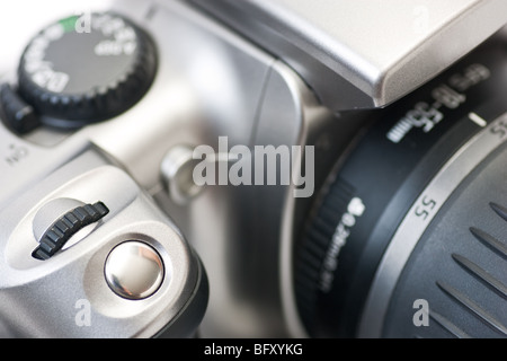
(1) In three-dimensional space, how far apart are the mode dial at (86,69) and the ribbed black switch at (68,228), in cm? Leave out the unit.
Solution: 3.1
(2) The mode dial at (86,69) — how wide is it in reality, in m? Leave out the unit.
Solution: 0.023
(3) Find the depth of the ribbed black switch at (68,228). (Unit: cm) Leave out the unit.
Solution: 16.8
